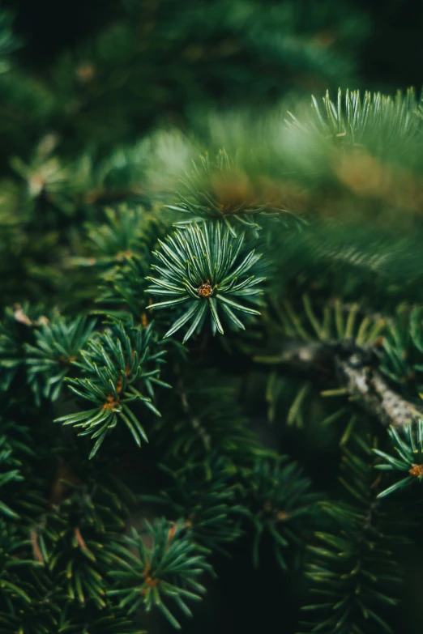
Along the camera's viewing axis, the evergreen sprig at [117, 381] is 23.5 cm out.
